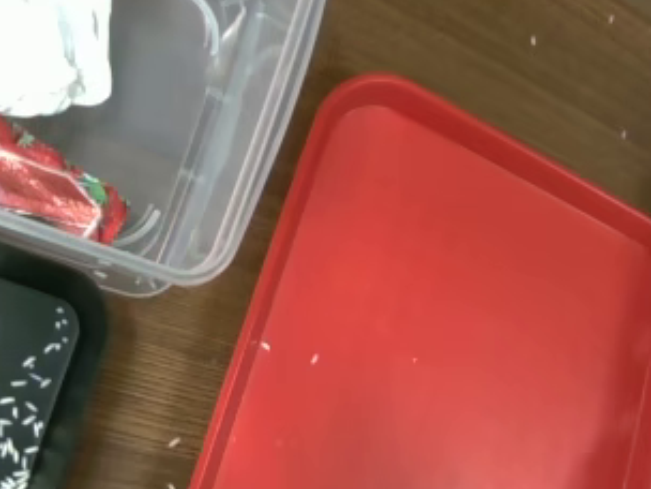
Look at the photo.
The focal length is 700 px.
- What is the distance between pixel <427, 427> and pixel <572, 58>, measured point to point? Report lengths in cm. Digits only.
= 27.2
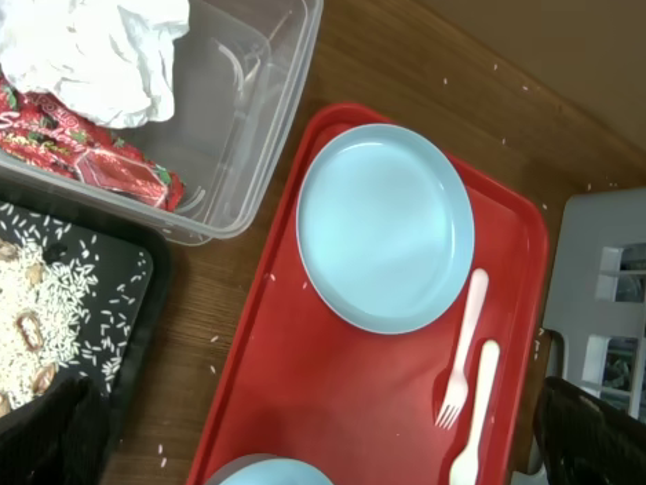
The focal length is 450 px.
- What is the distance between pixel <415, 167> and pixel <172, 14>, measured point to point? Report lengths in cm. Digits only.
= 24.1
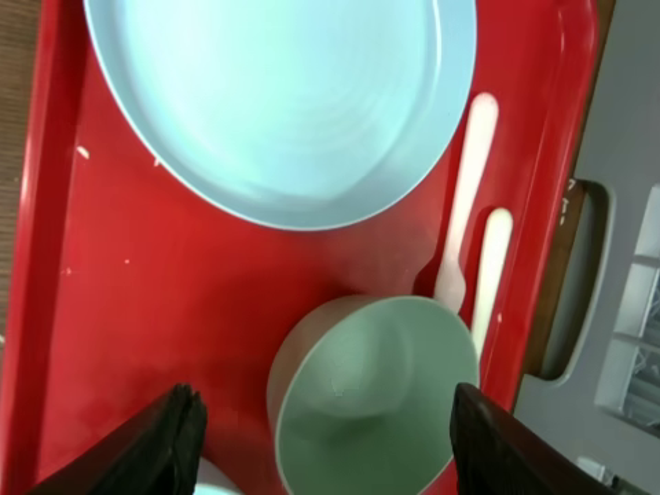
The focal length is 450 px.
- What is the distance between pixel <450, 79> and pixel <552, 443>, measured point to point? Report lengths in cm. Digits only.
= 26.4
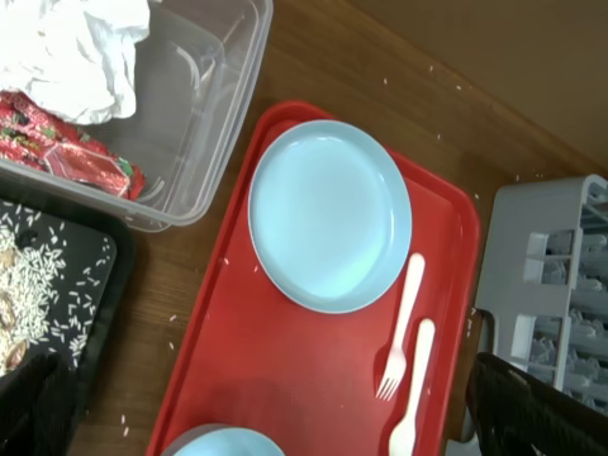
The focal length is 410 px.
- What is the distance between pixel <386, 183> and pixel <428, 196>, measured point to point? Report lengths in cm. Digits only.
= 7.1
